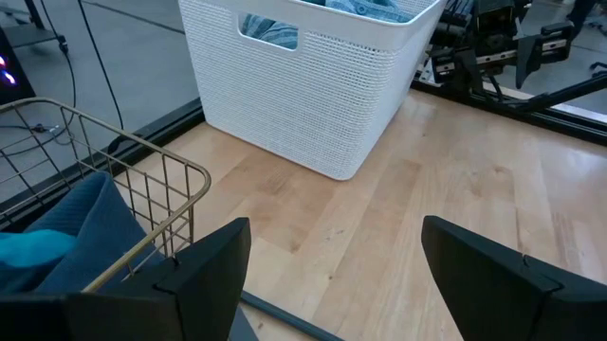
Query: Give the along-axis distance from the fingertip plane to the blue-striped towel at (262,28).
Result: 13.2 inches.
Query: need to line the fingers up with the blue-striped towel, which way, left or right?
Result: Left.
